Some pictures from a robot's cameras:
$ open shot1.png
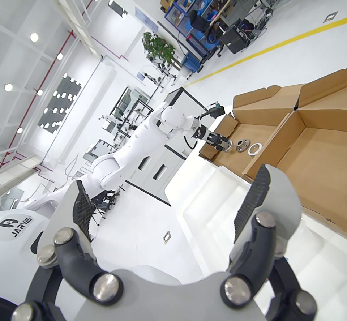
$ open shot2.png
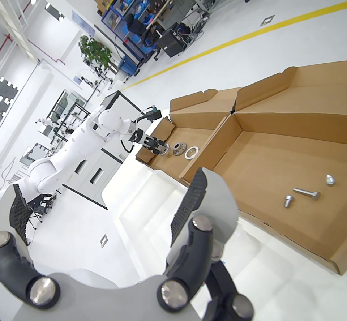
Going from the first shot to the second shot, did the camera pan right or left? right
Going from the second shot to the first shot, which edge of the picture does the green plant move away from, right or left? left
